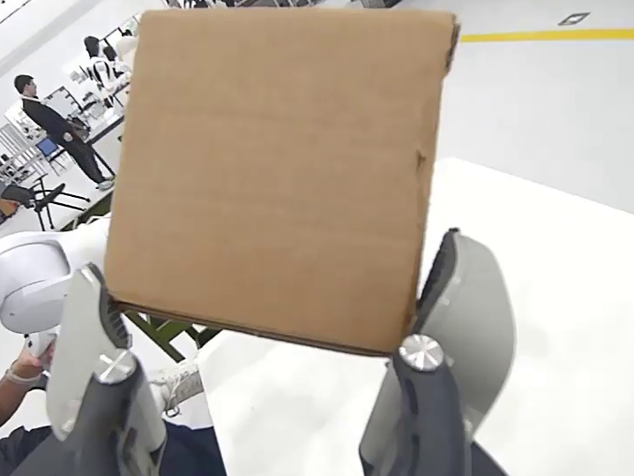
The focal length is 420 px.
### The carton width?
7.5 cm

